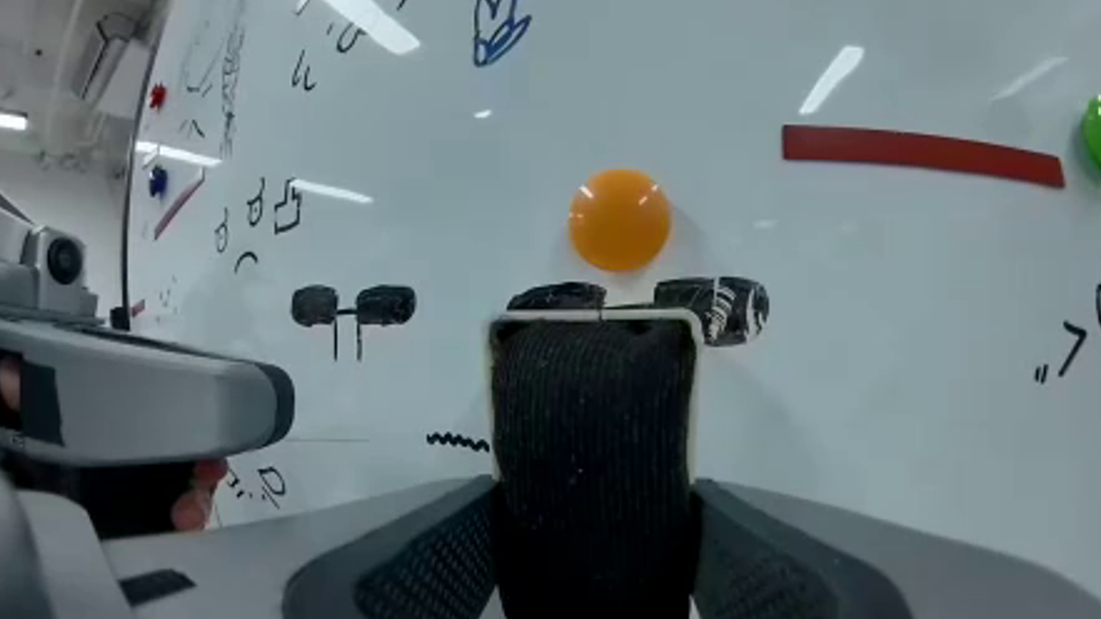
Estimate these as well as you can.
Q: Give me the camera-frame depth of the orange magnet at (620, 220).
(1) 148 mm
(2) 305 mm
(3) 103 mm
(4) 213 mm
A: 3
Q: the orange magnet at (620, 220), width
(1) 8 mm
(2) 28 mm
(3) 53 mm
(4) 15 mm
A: 2
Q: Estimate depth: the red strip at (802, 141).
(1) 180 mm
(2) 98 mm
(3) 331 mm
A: 2
